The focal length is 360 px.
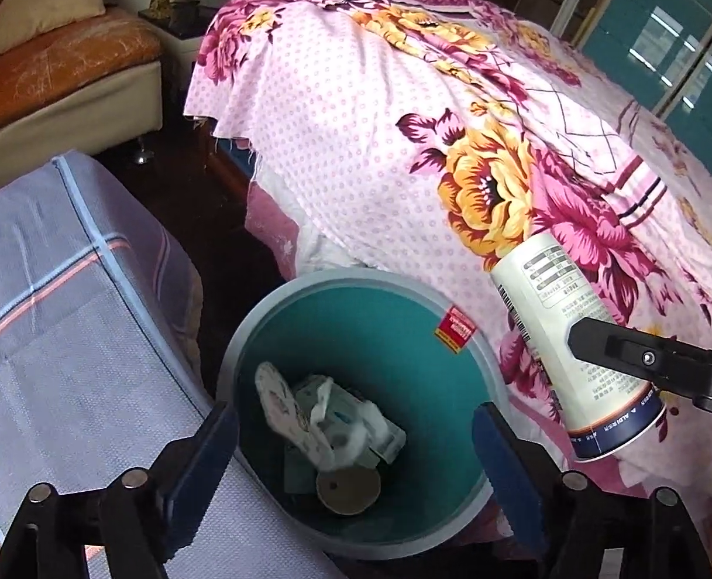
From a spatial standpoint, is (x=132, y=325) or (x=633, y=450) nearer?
(x=132, y=325)

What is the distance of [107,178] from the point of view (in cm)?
25.6

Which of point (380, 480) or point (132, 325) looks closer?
point (132, 325)

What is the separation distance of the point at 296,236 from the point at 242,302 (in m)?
0.376

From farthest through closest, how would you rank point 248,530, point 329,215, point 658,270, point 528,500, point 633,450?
point 329,215 > point 658,270 > point 633,450 > point 248,530 > point 528,500

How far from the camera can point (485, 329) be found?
1.052 feet

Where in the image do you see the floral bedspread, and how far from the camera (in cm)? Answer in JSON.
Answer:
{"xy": [422, 140], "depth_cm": 28.3}

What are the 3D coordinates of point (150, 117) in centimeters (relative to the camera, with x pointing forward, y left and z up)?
(76.7, 54.2, 46.9)

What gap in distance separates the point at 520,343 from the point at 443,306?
7.9 cm

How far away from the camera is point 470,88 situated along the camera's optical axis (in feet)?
0.997

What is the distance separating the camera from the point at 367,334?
375mm

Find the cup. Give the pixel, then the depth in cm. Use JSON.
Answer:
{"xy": [553, 332], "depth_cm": 14.7}

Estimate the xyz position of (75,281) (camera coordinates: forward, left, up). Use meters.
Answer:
(0.181, 0.180, 0.009)

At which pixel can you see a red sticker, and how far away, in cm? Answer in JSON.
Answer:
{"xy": [456, 328], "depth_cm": 32.0}

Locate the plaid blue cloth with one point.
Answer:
[40, 356]

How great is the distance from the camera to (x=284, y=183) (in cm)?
43.9

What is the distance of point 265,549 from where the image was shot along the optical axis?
136 millimetres

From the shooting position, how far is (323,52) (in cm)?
31.8

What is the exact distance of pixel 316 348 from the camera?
38.2 cm

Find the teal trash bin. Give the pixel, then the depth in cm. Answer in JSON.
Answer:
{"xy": [416, 339], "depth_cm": 35.6}

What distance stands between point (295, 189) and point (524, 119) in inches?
10.39

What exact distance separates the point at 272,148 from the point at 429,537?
431 millimetres

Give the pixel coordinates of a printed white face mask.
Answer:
(277, 403)
